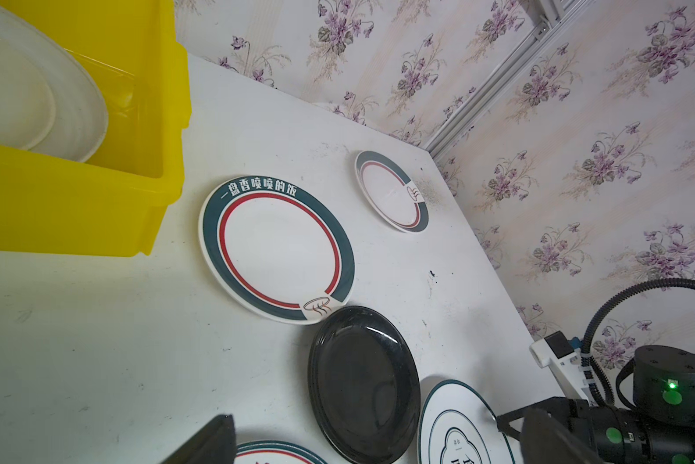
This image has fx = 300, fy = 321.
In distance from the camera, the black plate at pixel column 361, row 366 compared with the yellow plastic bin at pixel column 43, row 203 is farther.
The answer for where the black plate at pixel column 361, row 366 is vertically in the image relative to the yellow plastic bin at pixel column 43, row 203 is down.
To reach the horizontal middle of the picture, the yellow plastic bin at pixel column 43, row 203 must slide right.
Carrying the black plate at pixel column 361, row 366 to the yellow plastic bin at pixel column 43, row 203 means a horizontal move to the left in the frame.
